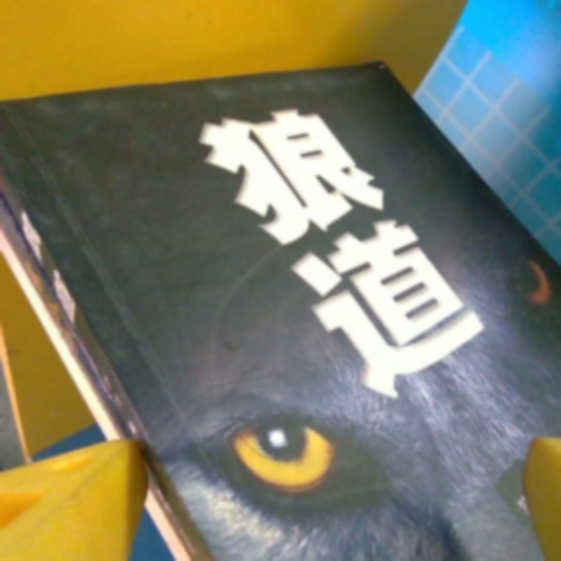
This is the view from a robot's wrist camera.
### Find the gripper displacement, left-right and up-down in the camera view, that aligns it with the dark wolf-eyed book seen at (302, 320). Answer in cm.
0.8 left, 1.6 up

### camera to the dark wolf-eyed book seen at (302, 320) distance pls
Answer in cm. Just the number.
11.2

